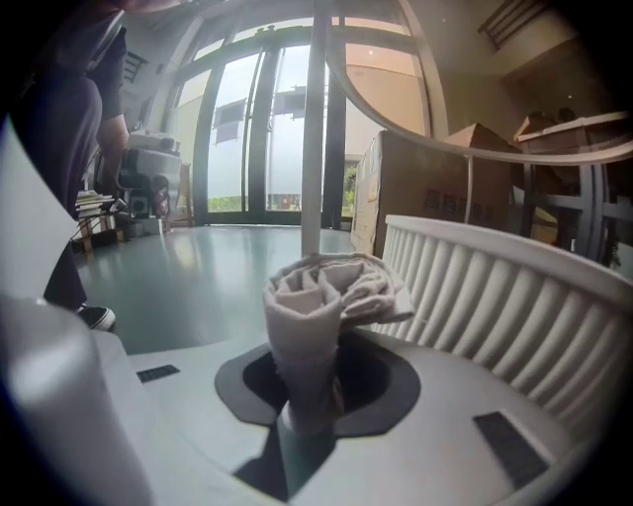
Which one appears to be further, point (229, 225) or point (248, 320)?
point (229, 225)

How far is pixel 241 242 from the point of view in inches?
33.38

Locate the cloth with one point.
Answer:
(321, 295)

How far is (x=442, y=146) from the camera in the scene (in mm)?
317

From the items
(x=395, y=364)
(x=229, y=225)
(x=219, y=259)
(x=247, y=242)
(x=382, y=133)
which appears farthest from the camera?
(x=229, y=225)

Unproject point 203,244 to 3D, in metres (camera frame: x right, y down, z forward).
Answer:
(-0.718, -0.060, 0.788)

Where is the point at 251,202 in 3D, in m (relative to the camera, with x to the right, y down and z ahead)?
(-0.724, -0.557, 1.469)

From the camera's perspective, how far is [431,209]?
443mm

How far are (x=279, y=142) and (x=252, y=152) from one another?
0.297 meters

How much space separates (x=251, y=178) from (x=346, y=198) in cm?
100.4

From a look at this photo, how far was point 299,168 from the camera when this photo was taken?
4.469 ft

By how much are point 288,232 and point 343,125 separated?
1.178m

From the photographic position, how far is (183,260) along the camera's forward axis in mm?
539

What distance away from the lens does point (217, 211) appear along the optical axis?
5.055ft

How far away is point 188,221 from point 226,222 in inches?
22.30

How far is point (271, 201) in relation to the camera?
147.3 cm

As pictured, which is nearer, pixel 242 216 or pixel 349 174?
pixel 349 174

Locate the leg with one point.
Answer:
[315,129]

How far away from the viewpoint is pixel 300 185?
1413 mm
